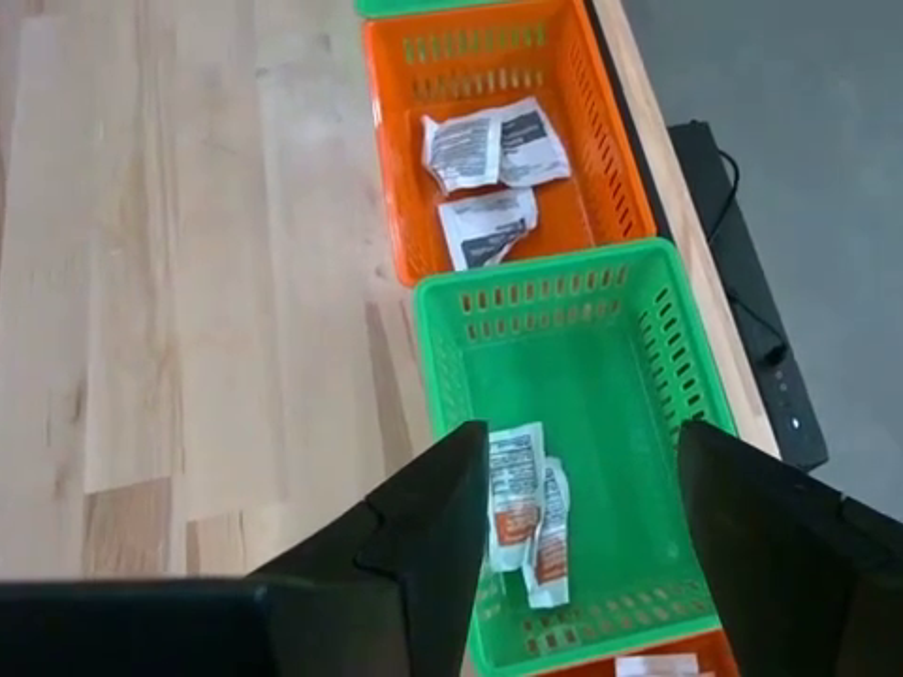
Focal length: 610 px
Looking at the packet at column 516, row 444 and the orange basket at column 471, row 59, the one lying farther from the gripper's fingertips is the orange basket.
Given the location of the packet at column 516, row 444, the move that brings the green basket at column 563, row 339 there in camera terms is 23 mm to the left, 48 mm down and 23 mm back.
